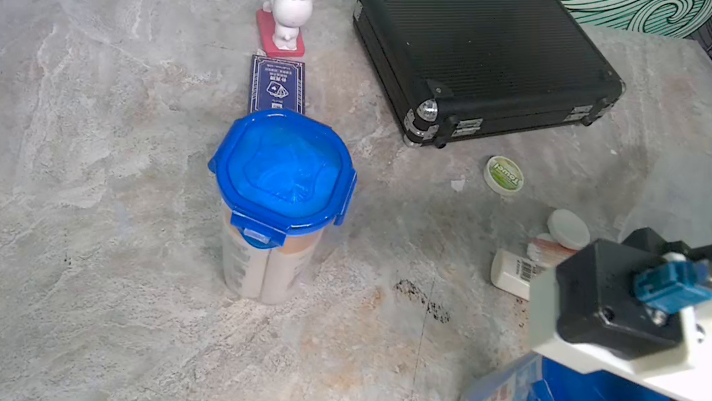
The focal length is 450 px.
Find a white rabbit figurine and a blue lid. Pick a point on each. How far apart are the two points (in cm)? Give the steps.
White rabbit figurine: pixel (292, 4), depth ≈ 48.9 cm
Blue lid: pixel (283, 171), depth ≈ 27.5 cm
Gap in the image plane ≈ 17.8 cm
Depth gap = 48.9 - 27.5 = 21.4 cm
Straight-line distance = sqrt(gap in the image plane^2 + depth gap^2) = sqrt(17.8^2 + 21.4^2) = 27.8 cm
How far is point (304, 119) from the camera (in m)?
0.299
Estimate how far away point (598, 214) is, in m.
0.503
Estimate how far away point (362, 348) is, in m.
0.372
